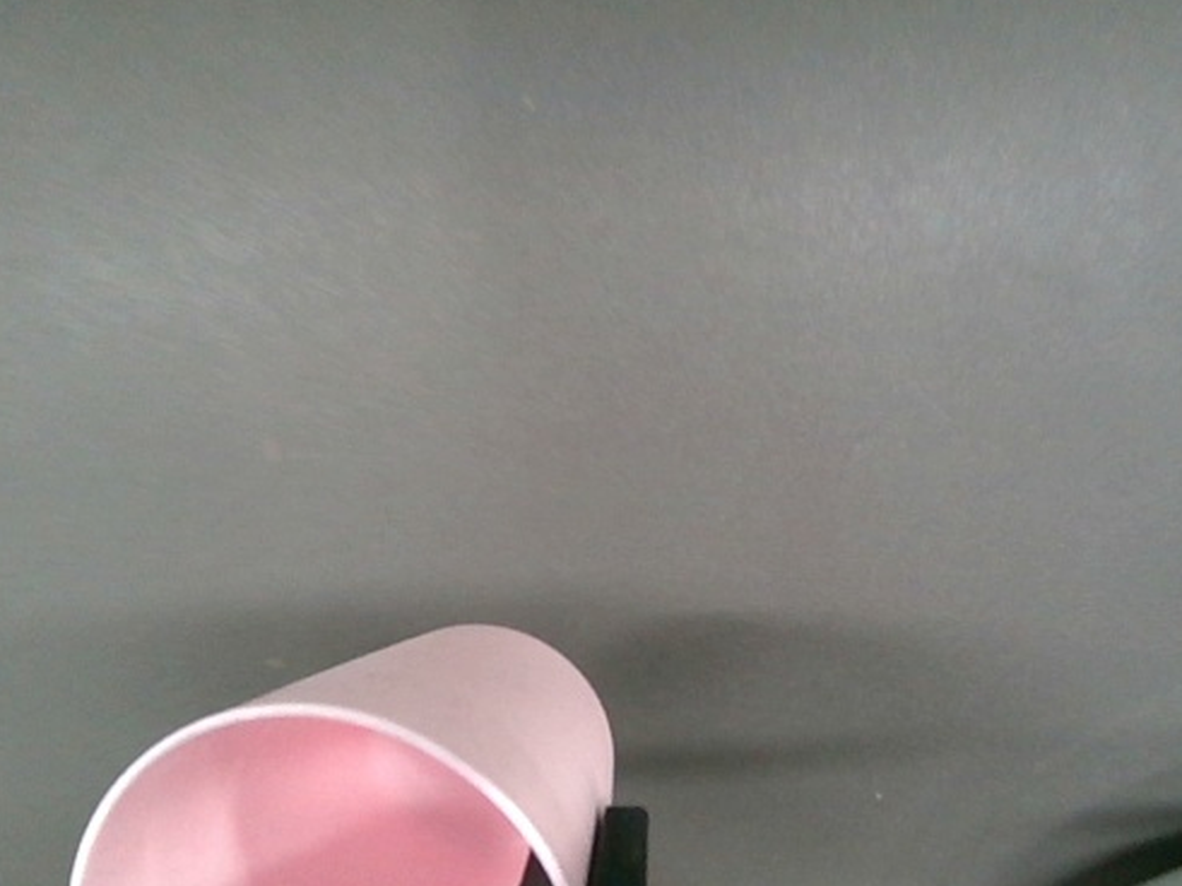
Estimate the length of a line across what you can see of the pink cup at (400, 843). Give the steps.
Actual size ≈ 7.6 cm
Edges: (105, 801), (586, 871)
Size in pixels = √((586 − 105)² + (871 − 801)²) = 486 px
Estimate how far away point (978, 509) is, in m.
0.255
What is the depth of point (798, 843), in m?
0.272
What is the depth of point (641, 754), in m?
0.270
